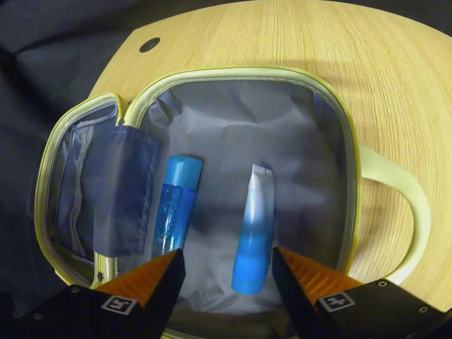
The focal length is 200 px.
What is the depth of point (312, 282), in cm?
8.6
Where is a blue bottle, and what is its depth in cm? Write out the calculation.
Position in the image: (184, 168)
Edges: (159, 204), (190, 211)
Span in pixels = sqrt((190 - 159)**2 + (211 - 204)**2) = 32 px
Physical span ~ 3.4 cm
Depth = focal length * physical span / span in pixels = 200 * 3.4 / 32 = 21.2 cm
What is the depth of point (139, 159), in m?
0.207
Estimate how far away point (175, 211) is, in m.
0.203
